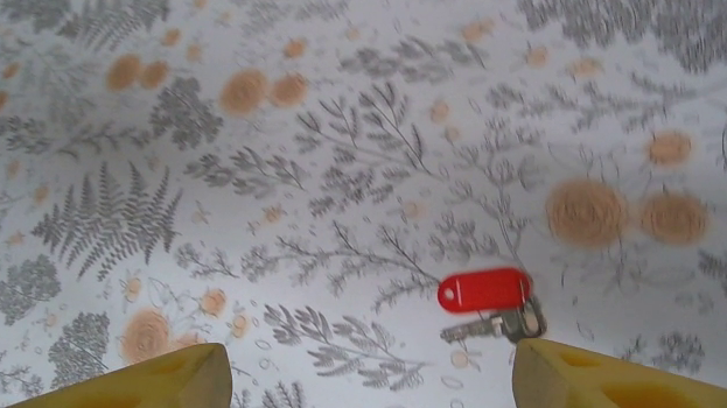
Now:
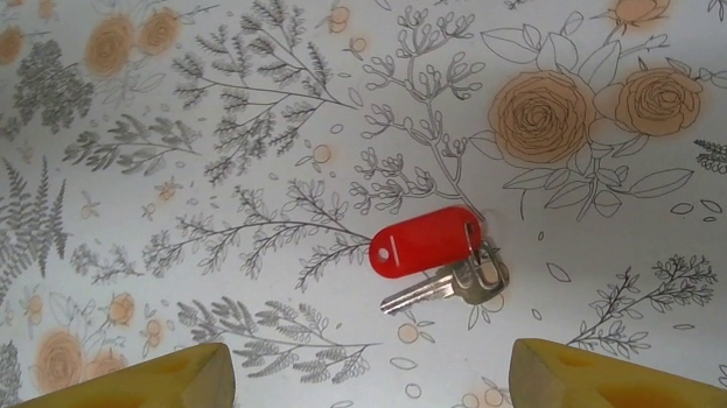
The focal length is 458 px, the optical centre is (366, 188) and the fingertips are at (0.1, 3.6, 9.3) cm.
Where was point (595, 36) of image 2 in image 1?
[633, 164]
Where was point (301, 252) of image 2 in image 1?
[380, 282]
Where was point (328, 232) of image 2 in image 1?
[405, 270]
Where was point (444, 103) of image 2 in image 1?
[512, 189]
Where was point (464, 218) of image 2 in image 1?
[518, 278]
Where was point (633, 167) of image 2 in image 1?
[650, 262]
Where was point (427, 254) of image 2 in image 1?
[485, 300]
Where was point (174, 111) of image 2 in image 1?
[290, 153]
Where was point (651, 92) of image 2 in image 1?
[670, 211]
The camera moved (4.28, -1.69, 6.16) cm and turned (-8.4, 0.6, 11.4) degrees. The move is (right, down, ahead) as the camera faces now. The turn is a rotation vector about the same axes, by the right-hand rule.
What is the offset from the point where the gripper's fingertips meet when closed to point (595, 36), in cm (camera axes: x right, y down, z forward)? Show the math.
Match in image 1: (633, 164)
Lens distortion: small
With the camera's turn undone = (633, 164) rotated by (8.4, -0.6, -11.4) degrees = (617, 43)
Disparity in x = 617 − 595 = 22 px
Pixels from centre = 617 − 366 = 251 px
Depth = (focal length × move right − pixels from centre × move ahead) ÷ disparity = (458 × 4.28 − 251 × 6.16) ÷ 22 = (1960.24 − 1546.16) ÷ 22 = 414.08 ÷ 22 = 18.8 cm
Right of the camera ≈ 9.5 cm
Down from the camera ≈ -6.4 cm
From the fingertips = (right, down, depth) − fingertips = (9.5, -6.4, 18.8) − (0.1, 3.6, 9.3) = (9.4, -10.0, 9.5) cm
Is that point where the fingertips would close? no
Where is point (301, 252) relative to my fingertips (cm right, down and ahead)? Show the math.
Match in image 1: (380, 282)
Lens distortion: small
With the camera's turn undone = (380, 282) rotated by (8.4, -0.6, -11.4) degrees = (386, 210)
Disparity in x = 386 − 301 = 85 px
Pixels from centre = 386 − 366 = 20 px
Depth = (focal length × move right − pixels from centre × move ahead) ÷ disparity = (458 × 4.28 − 20 × 6.16) ÷ 85 = (1960.24 − 123.2) ÷ 85 = 1837.04 ÷ 85 = 21.6 cm
Right of the camera = (x − centre x) × depth ÷ focal length = (301 − 366) × 21.6 ÷ 458 = -3.1 cm
Down from the camera = (y − centre y) × depth ÷ focal length = (252 − 188) × 21.6 ÷ 458 = 3.0 cm
From the fingertips = (right, down, depth) − fingertips = (-3.1, 3.0, 21.6) − (0.1, 3.6, 9.3) = (-3.2, -0.6, 12.3) cm
Is that point where the fingertips would close? no
